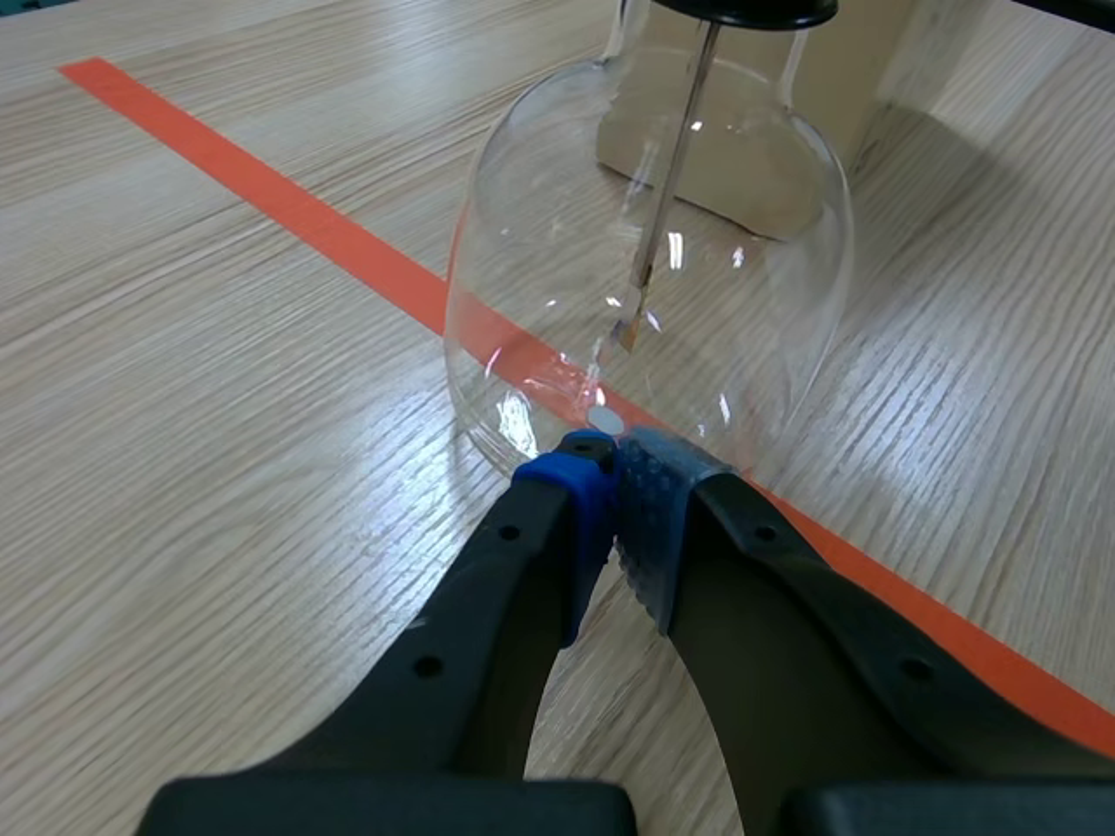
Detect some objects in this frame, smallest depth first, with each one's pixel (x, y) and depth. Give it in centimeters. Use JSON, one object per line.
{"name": "cardboard box", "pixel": [657, 75], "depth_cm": 11.9}
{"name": "orange tape strip", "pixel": [396, 277], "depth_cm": 23.5}

